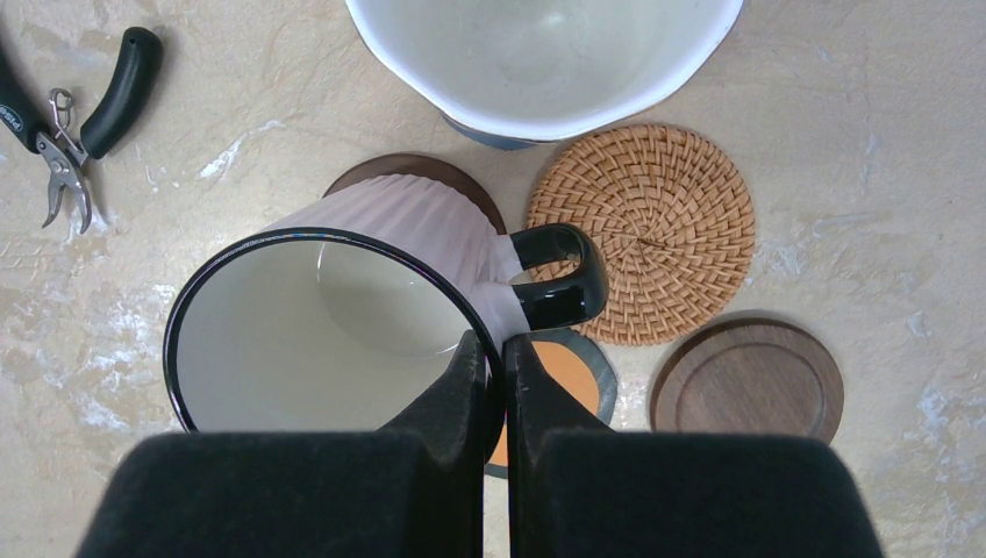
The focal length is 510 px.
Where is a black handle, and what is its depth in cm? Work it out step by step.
Pixel: (111, 121)
Edge pixels: (94, 158), (152, 31)
Apparent size = √((152 − 94)² + (158 − 31)²) = 140 px
Physical size ≈ 6.0 cm
Distance = focal length × physical size ÷ apparent size = 510 × 6.0 ÷ 140 = 21.9 cm
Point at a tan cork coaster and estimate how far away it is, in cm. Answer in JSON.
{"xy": [642, 185], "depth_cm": 21.5}
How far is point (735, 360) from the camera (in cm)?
23.3
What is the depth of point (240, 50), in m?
0.209
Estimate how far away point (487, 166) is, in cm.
21.8
